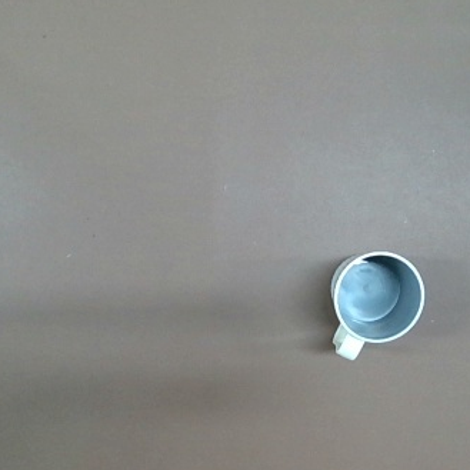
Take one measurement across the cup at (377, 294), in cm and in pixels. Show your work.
Physical size ≈ 9.4 cm
Endpoints: (376, 251), (379, 341)
Apparent size = √((379 − 376)² + (341 − 251)²) = 90 px
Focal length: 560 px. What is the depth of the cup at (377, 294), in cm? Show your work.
Depth = focal length × physical size ÷ apparent size = 560 × 9.4 ÷ 90 = 58.5 cm
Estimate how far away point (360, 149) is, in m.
0.581
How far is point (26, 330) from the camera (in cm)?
61.9
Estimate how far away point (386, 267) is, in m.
0.589
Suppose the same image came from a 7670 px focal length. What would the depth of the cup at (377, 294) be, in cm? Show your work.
Depth = focal length × physical size ÷ apparent size = 7670 × 9.4 ÷ 90 = 801.1 cm
